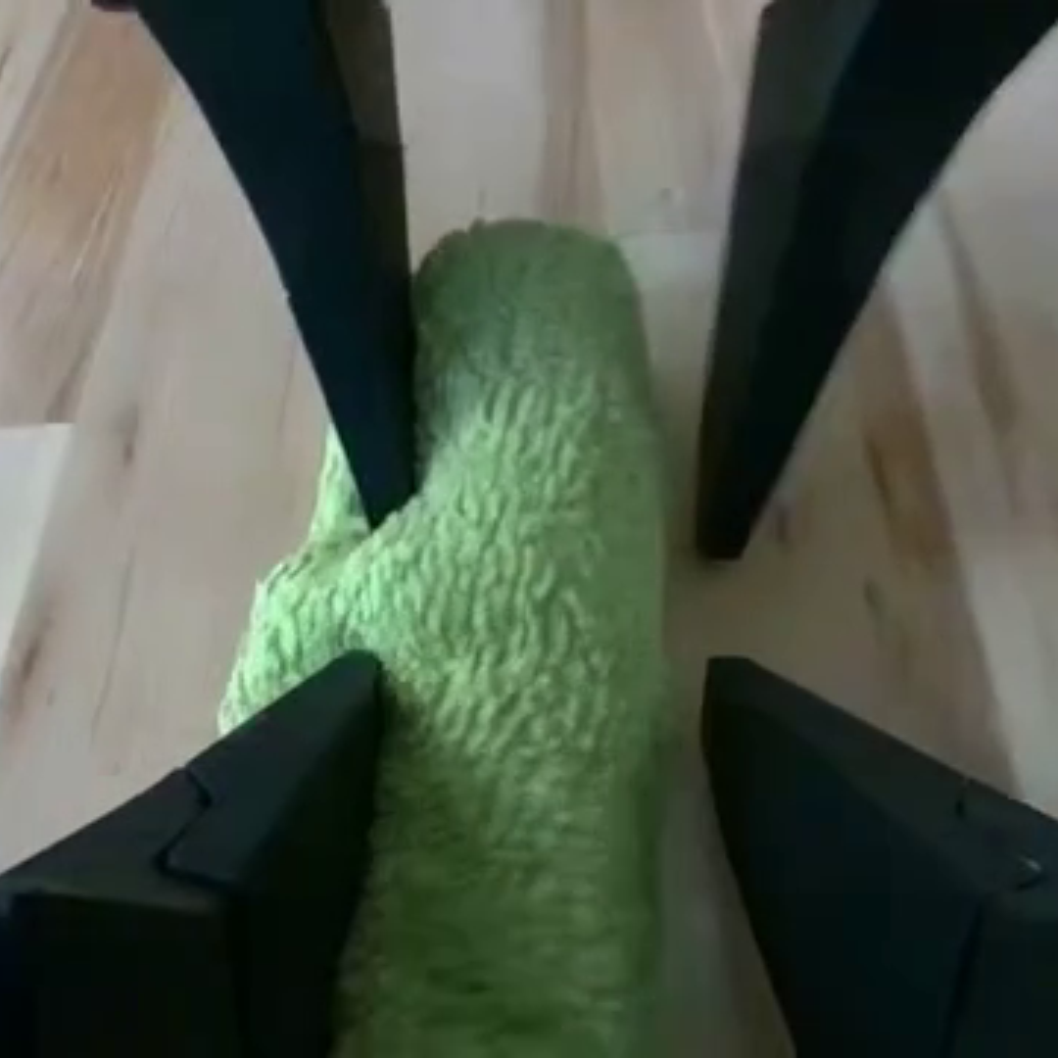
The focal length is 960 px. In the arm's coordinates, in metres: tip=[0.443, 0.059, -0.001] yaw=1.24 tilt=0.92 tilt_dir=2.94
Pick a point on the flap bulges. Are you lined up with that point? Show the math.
Flap bulges: at (486, 695)
Going straight down, the gripper lands at: (563, 703)
Offset right in the image ~ -0.007 m
Offset up in the image ~ -0.004 m
Image right, in the arm's axes = (cos(yaw), sin(yaw)) = (cos(1.24), sin(1.24)) = (0.325, 0.946)
Image up, in the arm's axes = (-sin(yaw), cos(yaw)) = (-0.946, 0.325)
Move = offset right * image right + offset up * image up = -0.007 * (0.325, 0.946) + (-0.004) * (-0.946, 0.325) = (0.002, -0.008) m
Target = tip + move = (0.443, 0.059) + (0.002, -0.008) = (0.445, 0.051) m
Distance to move = sqrt(0.002**2 + (-0.008)**2) = 0.008 m
Lined up (within 0.02 m)? 0.008 < 0.02, so yes
